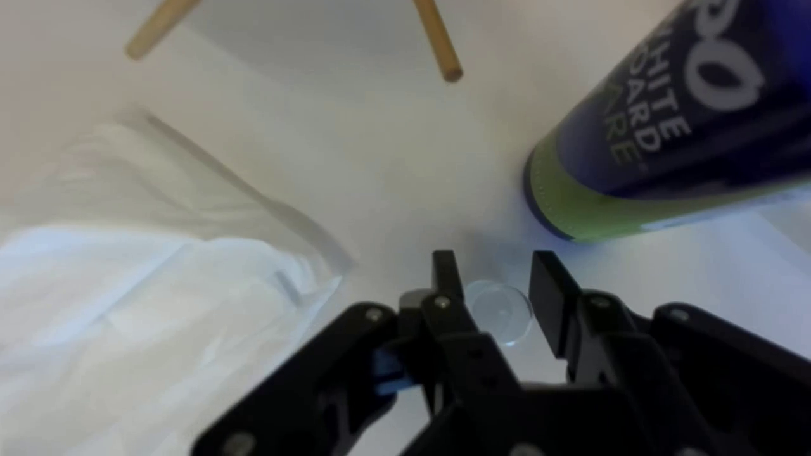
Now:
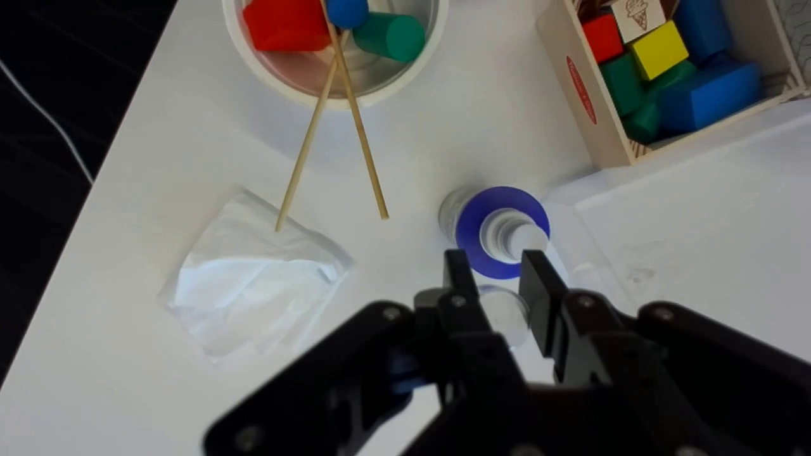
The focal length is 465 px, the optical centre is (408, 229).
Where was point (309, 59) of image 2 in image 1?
out of view
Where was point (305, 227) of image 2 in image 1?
[260, 192]
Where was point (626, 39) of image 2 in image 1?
out of view
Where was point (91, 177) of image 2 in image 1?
hidden
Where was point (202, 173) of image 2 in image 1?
[72, 83]
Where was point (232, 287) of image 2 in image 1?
[85, 299]
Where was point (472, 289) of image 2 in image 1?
on the gripper
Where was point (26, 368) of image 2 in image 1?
out of view
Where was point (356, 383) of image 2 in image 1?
on the gripper
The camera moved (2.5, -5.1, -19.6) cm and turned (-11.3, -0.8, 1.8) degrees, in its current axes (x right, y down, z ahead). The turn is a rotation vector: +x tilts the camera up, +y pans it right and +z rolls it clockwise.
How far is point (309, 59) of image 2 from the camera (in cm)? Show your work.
In image 1: out of view, so can't triangulate
Depth by eye ≈ 36.2 cm
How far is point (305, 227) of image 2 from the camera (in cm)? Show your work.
In image 1: (260, 192)
Lens distortion: small
Corrected for the turn = (260, 192) rotated by (11.3, 0.8, -1.8) degrees = (259, 102)
Parallax in y = 102 − 227 = -125 px
Pixels from centre = 102 − 229 = -127 px
Depth = (focal length × move down − pixels from centre × move ahead) ÷ parallax = (465 × (-5.1) − (-127) × (-19.6)) ÷ (-125) = (-2371.5 − 2489.2) ÷ (-125) = -4860.7 ÷ (-125) = 38.9 cm
